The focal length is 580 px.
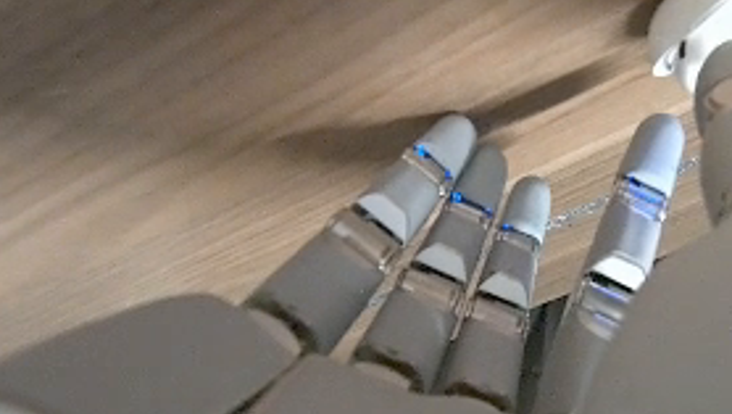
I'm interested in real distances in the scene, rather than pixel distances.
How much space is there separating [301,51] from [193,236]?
0.093 m

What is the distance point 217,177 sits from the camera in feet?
0.593

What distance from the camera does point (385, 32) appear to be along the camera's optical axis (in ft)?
0.451

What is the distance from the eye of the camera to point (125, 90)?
0.461 feet

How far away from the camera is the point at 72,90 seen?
0.452 ft

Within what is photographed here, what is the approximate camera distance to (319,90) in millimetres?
153

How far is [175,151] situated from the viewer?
164 mm

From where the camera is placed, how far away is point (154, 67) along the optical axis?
0.135 meters

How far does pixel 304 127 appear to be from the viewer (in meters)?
0.166

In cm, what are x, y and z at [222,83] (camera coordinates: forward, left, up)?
(14.4, 2.9, 2.4)

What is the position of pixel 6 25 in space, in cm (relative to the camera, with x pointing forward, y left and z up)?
(12.0, 5.7, 2.7)

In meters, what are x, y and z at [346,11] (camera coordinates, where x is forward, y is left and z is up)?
(0.129, 0.002, 0.036)

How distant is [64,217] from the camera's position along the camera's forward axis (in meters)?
0.184

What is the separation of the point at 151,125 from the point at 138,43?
27 mm
